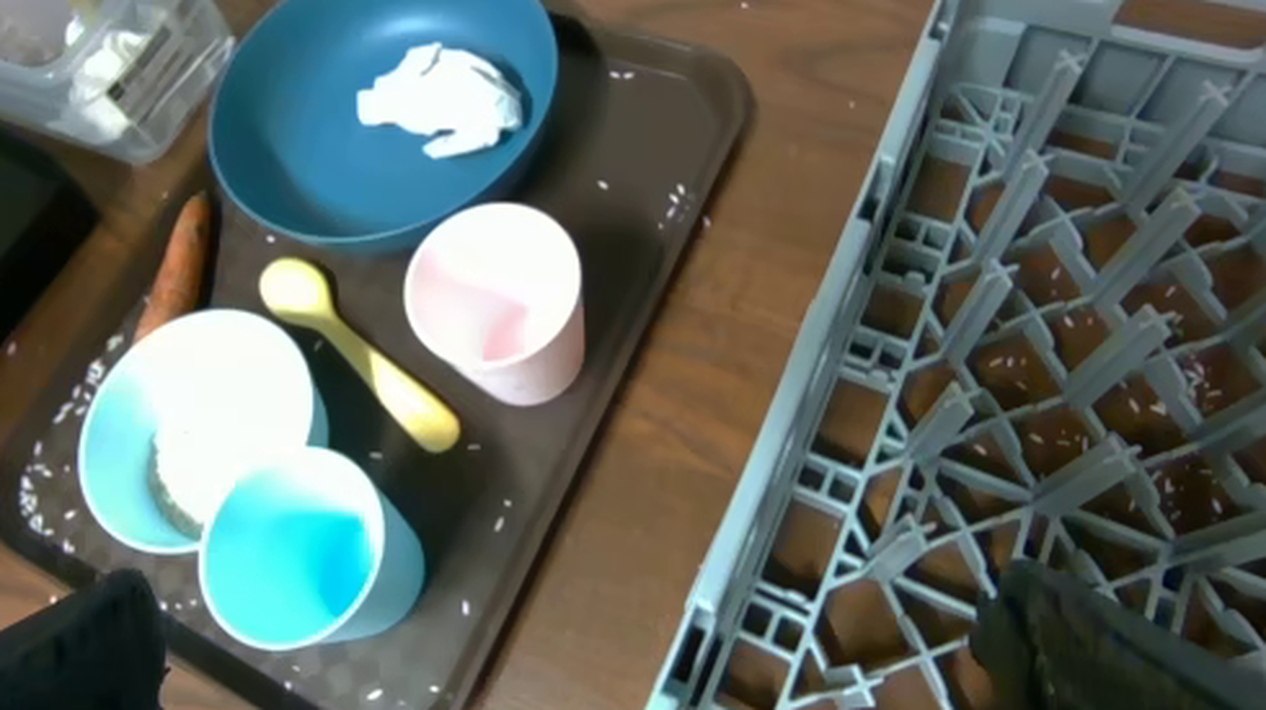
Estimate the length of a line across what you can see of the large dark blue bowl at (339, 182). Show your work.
True size ≈ 20.2 cm
Edges: (223, 187), (546, 12)
Size in the image = √((546 - 223)² + (187 - 12)²) = 367 px
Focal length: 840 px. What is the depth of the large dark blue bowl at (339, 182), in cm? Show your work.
Depth = focal length × true size / size in the image = 840 × 20.2 / 367 = 46.2 cm
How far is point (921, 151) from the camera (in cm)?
42.5
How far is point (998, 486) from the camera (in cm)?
35.2
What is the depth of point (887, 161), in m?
0.334
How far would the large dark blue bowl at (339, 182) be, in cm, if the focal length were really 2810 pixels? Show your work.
Depth = focal length × true size / size in the image = 2810 × 20.2 / 367 = 154.7 cm
